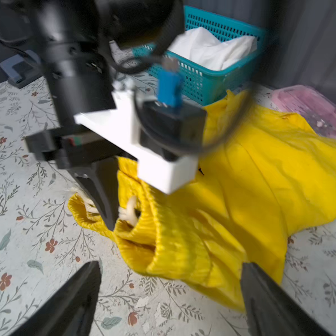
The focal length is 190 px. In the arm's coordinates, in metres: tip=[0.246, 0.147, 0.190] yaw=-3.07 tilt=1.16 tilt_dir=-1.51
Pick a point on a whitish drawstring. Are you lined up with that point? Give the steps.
Whitish drawstring: at (131, 209)
Going straight down, the gripper lands at: (171, 308)
Offset right in the image: about -0.034 m
Offset up in the image: about 0.052 m
Image right, in the arm's axes = (cos(yaw), sin(yaw)) = (cos(-3.07), sin(-3.07)) = (-0.997, -0.072)
Image up, in the arm's axes = (-sin(yaw), cos(yaw)) = (0.072, -0.997)
Move = offset right * image right + offset up * image up = -0.034 * (-0.997, -0.072) + 0.052 * (0.072, -0.997) = (0.038, -0.049) m
Target = tip + move = (0.246, 0.147) + (0.038, -0.049) = (0.284, 0.098) m
Distance to move = sqrt(0.038^2 + (-0.049)^2) = 0.062 m
Lined up (within 0.02 m)? 0.062 >= 0.02, so no
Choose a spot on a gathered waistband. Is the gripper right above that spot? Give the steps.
Gathered waistband: at (173, 232)
Going straight down, the gripper lands at: (171, 308)
Offset right in the image: about 0.001 m
Offset up in the image: about 0.026 m
Image right, in the arm's axes = (cos(yaw), sin(yaw)) = (cos(-3.07), sin(-3.07)) = (-0.997, -0.072)
Image up, in the arm's axes = (-sin(yaw), cos(yaw)) = (0.072, -0.997)
Move = offset right * image right + offset up * image up = 0.001 * (-0.997, -0.072) + 0.026 * (0.072, -0.997) = (0.001, -0.026) m
Target = tip + move = (0.246, 0.147) + (0.001, -0.026) = (0.247, 0.121) m
Distance to move = sqrt(0.001^2 + (-0.026)^2) = 0.026 m
Lined up (within 0.02 m)? 0.026 >= 0.02, so no
